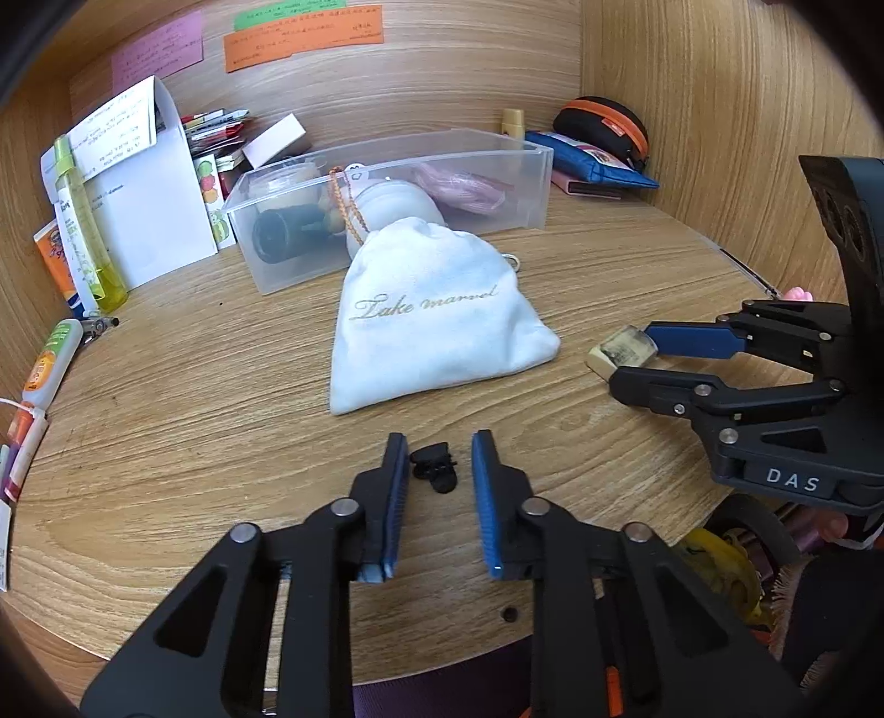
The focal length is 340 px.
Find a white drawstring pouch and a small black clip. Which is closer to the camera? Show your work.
White drawstring pouch: pixel (437, 315), depth ≈ 15.3 cm
Small black clip: pixel (434, 468), depth ≈ 11.9 cm
Compare the depths: 11.9 < 15.3
Closer to the camera: small black clip
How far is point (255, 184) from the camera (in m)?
0.240
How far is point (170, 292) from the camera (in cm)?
24.6
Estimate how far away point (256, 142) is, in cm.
28.0
